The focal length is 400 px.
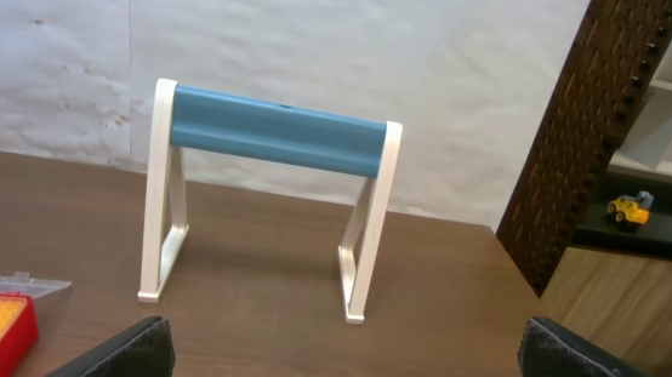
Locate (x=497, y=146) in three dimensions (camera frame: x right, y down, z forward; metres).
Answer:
(0.345, -0.090, 0.839)

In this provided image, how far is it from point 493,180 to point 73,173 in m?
0.85

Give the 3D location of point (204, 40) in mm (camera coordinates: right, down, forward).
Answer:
(-230, -259, 710)

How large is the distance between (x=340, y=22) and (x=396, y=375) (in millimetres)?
578

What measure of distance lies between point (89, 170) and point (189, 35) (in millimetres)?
325

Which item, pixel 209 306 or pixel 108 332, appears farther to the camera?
pixel 209 306

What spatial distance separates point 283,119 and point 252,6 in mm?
311

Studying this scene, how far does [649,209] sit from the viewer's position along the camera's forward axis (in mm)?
1206

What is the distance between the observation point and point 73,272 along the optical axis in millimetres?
549

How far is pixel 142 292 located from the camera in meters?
0.53

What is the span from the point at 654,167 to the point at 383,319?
1.64m

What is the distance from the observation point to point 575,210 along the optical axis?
104.7 centimetres

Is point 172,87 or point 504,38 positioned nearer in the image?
point 172,87

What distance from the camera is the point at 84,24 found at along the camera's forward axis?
0.69m

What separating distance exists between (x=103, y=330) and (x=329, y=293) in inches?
11.93

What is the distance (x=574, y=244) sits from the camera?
1099 millimetres

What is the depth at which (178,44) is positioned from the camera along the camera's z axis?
709mm

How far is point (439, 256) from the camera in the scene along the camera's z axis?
771mm

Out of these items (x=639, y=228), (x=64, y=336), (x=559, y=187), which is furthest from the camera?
(x=639, y=228)

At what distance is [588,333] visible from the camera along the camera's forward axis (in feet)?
4.18

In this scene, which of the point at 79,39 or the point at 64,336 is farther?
the point at 79,39

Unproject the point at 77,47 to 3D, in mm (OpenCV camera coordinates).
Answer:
(-446, -243, 700)

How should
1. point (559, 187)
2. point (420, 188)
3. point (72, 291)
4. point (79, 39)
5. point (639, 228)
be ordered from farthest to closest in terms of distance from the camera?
point (639, 228) > point (559, 187) > point (420, 188) > point (79, 39) > point (72, 291)
